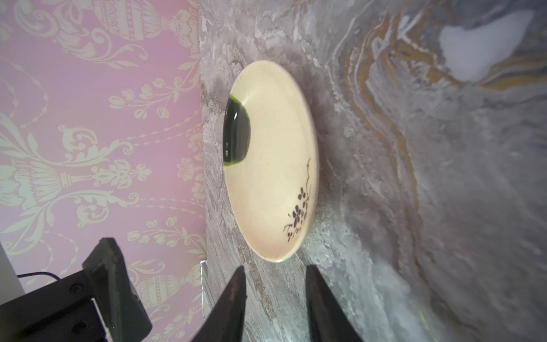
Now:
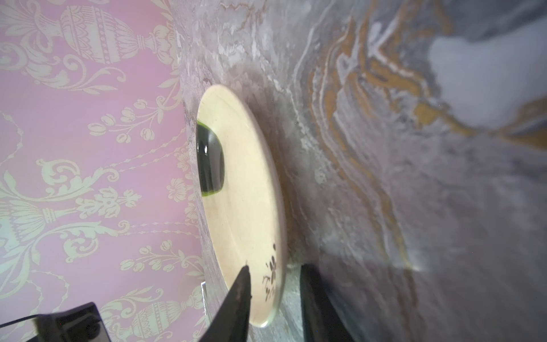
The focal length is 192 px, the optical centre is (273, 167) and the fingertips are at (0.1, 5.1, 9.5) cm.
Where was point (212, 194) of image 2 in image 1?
[234, 164]
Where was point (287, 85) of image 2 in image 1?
[325, 62]
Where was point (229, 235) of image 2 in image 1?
[249, 199]
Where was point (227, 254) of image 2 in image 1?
[245, 216]
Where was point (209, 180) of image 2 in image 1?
[233, 151]
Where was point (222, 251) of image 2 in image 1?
[240, 214]
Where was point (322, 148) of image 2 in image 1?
[353, 109]
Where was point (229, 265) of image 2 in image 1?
[248, 224]
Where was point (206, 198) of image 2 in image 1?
[228, 168]
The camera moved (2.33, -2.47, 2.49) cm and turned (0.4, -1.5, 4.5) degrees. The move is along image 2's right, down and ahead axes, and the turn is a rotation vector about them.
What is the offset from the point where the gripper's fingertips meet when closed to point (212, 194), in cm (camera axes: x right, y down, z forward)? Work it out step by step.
In image 1: (234, 164)
Lens distortion: small
Without the rotation = (234, 164) rotated by (-0.4, 1.5, -4.5) degrees = (239, 168)
Parallax in x = 239 - 212 = 27 px
Pixels from centre = 239 - 273 = -34 px
Depth = (focal length * move right - pixels from centre * move ahead) / parallax = (192 * 2.33 - (-34) * 2.49) / 27 = (447.36 - (-84.66)) / 27 = 532.02 / 27 = 19.7 cm
Right of the camera ≈ -6.2 cm
Down from the camera ≈ 2.5 cm
Offset = (right, down, depth) - fingertips = (-6.2, 2.5, 19.7) - (0.1, 5.1, 9.5) = (-6.3, -2.6, 10.2) cm
If I closed now, would that point be between the fingertips? no
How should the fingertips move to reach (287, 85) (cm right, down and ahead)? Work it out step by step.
In image 1: (325, 62)
Lens distortion: small
Without the rotation = (325, 62) rotated by (-0.4, 1.5, -4.5) degrees = (322, 59)
Parallax in x = 322 - 287 = 35 px
Pixels from centre = 322 - 273 = 49 px
Depth = (focal length * move right - pixels from centre * move ahead) / parallax = (192 * 2.33 - 49 * 2.49) / 35 = (447.36 - 122.01) / 35 = 325.35 / 35 = 9.3 cm
Right of the camera ≈ 0.7 cm
Down from the camera ≈ -3.7 cm
Offset = (right, down, depth) - fingertips = (0.7, -3.7, 9.3) - (0.1, 5.1, 9.5) = (0.6, -8.8, -0.2) cm
If I closed now, would that point be between the fingertips? no
